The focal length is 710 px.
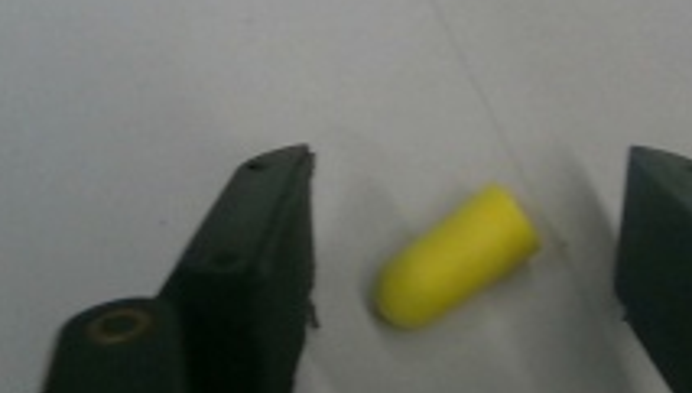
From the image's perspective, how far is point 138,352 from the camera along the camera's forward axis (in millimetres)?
60

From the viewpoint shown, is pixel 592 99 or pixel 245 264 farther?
pixel 592 99

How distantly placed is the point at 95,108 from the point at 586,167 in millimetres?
83

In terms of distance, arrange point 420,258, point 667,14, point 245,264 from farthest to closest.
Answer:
point 667,14, point 420,258, point 245,264

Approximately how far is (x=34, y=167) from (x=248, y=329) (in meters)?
0.07

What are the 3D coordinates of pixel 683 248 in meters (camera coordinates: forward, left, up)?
(0.075, -0.037, -0.006)

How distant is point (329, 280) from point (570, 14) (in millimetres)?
64

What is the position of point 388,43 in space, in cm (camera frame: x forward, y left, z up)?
(12.3, -0.8, 2.7)

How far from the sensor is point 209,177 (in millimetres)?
118

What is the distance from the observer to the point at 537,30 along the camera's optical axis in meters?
0.12

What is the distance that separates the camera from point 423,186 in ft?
0.38

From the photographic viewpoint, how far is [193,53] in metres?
0.12

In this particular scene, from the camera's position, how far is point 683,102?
0.12 meters

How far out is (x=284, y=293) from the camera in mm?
77

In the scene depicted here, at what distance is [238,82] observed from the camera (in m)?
0.12

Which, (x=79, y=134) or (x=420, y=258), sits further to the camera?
(x=79, y=134)

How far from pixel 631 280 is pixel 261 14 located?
0.08m

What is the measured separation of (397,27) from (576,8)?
0.03m

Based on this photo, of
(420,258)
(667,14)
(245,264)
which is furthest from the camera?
(667,14)

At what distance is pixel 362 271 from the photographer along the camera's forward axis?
11.2 centimetres

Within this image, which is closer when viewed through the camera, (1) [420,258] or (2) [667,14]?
(1) [420,258]

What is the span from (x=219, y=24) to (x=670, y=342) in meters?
0.09

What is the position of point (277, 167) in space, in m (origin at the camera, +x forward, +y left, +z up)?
(0.087, 0.008, 0.004)
